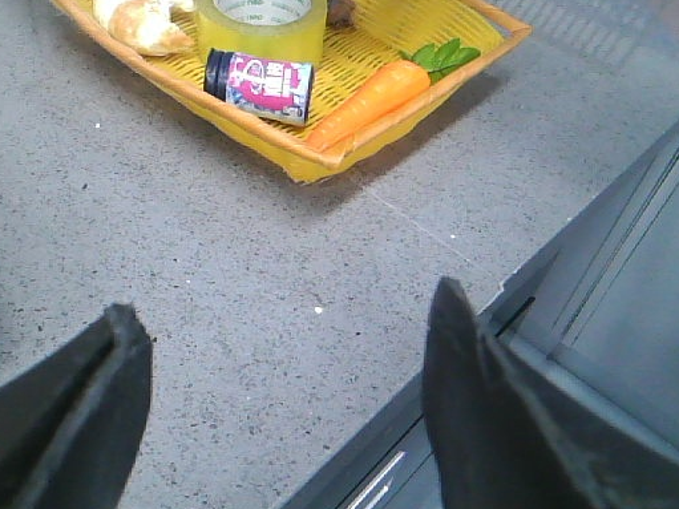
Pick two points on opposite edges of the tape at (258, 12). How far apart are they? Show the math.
Actual size ≈ 10.5 cm
Edges: (195, 14), (324, 18)
Apparent size = √((324 - 195)² + (18 - 14)²) = 129 px
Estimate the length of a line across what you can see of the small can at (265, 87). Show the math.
Actual size ≈ 7.7 cm
Edges: (205, 78), (310, 95)
Apparent size = √((310 - 205)² + (95 - 78)²) = 106 px
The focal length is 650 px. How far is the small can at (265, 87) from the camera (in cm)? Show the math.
Depth = focal length · actual size / apparent size = 650 · 7.7 / 106 = 47.2 cm
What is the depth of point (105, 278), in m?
0.388
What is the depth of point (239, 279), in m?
0.399
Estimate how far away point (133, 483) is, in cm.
30.3
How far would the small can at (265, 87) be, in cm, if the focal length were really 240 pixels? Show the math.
Depth = focal length · actual size / apparent size = 240 · 7.7 / 106 = 17.4 cm
